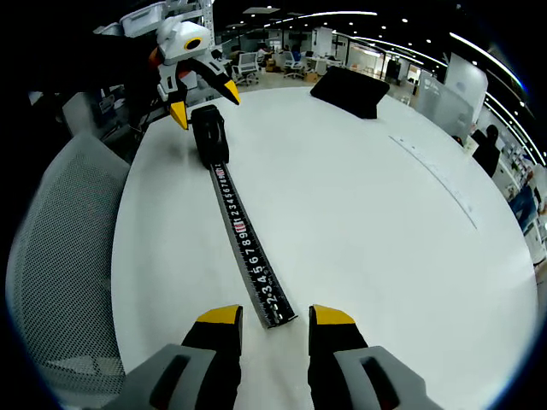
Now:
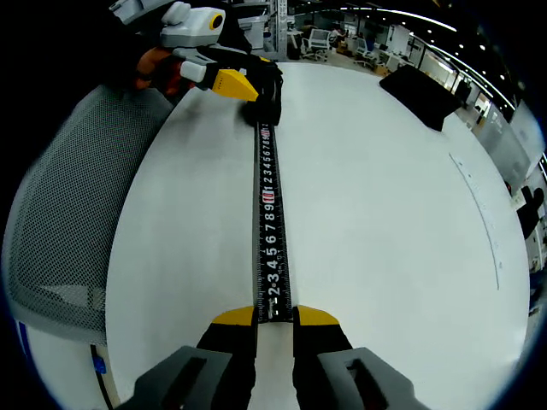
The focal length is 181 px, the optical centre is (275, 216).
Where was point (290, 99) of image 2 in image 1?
[233, 135]
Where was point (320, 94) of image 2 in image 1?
[259, 121]
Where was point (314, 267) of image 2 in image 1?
[294, 273]
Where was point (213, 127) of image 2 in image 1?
[171, 178]
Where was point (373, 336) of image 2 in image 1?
[371, 312]
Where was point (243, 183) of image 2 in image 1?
[212, 221]
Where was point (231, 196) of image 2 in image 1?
[205, 235]
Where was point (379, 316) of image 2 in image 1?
[368, 294]
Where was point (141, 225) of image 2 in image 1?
[132, 282]
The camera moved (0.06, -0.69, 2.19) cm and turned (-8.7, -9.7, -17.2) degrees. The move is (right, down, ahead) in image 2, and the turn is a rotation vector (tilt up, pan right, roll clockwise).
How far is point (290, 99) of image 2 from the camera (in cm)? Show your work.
In image 1: (233, 135)
Lens distortion: too large to triangulate
Estimated depth ≈ 26.8 cm
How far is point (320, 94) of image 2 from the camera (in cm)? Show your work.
In image 1: (259, 121)
Lens distortion: too large to triangulate
Estimated depth ≈ 27.7 cm
